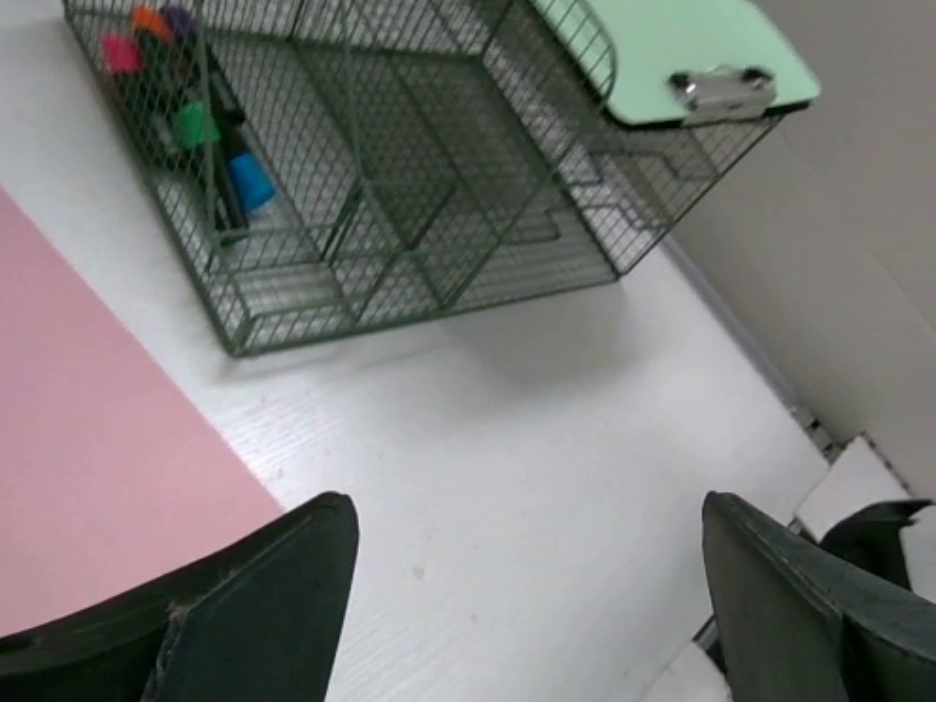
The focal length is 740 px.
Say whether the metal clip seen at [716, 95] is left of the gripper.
nope
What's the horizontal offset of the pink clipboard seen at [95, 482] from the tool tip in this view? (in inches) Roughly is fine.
left by 9 in
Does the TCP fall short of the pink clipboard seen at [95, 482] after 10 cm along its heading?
yep
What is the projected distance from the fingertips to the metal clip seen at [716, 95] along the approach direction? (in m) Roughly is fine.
about 0.39 m
